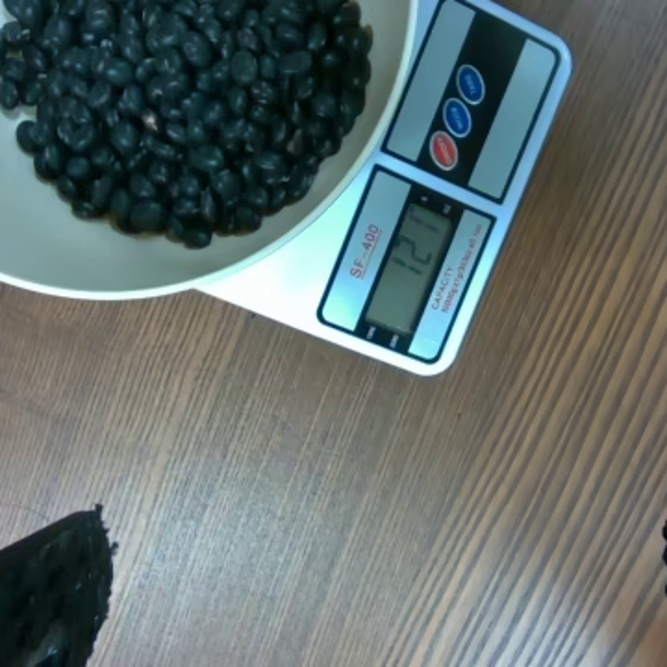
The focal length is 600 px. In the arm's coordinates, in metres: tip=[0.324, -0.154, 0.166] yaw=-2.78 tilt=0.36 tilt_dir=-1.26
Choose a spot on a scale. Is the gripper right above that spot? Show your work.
Scale: at (421, 241)
Spot straight below the gripper: (394, 374)
Offset right in the picture ≈ 0.011 m
Offset up in the picture ≈ 0.059 m
Picture right, in the arm's axes = (cos(yaw), sin(yaw)) = (cos(-2.78), sin(-2.78)) = (-0.935, -0.354)
Picture up, in the arm's axes = (-sin(yaw), cos(yaw)) = (0.354, -0.935)
Move = offset right × picture right + offset up × picture up = 0.011 × (-0.935, -0.354) + 0.059 × (0.354, -0.935) = (0.011, -0.059) m
Goal = tip + move = (0.324, -0.154) + (0.011, -0.059) = (0.335, -0.213) m
Length of the move = √(0.011² + (-0.059)²) = 0.060 m
Lined up (within 0.02 m)? 0.060 ≥ 0.02, so no
